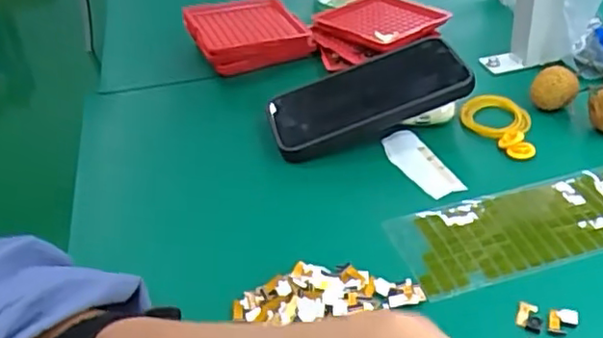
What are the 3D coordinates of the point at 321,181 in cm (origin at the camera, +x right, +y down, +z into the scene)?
(1.8, 1.1, 56.7)

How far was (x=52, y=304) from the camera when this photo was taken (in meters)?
0.278

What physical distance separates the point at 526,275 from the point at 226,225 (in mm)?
347

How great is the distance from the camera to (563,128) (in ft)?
1.687

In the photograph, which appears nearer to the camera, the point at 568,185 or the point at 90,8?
the point at 568,185

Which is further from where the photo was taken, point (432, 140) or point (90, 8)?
point (90, 8)

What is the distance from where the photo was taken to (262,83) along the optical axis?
566 mm

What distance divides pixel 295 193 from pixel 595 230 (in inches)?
10.52

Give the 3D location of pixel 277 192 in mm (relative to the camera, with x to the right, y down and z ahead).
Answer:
(-22, 22, 604)

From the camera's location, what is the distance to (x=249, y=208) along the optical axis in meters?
0.632

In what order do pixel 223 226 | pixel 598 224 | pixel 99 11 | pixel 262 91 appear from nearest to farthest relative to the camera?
1. pixel 598 224
2. pixel 262 91
3. pixel 223 226
4. pixel 99 11

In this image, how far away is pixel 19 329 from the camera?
266 millimetres

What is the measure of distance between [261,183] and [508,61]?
258 millimetres

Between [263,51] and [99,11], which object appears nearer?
[263,51]

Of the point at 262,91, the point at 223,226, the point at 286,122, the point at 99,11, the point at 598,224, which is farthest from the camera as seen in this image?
the point at 99,11

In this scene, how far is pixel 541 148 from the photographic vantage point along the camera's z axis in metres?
0.515

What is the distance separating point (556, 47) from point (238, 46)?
29.0cm

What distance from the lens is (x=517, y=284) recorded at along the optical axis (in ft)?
1.228

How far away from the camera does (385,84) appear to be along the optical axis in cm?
51.0

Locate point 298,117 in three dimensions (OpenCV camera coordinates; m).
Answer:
(-0.003, -0.040, 0.502)

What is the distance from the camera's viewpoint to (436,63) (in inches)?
19.81

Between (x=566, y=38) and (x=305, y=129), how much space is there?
27.0cm

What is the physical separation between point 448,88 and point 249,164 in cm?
21.2
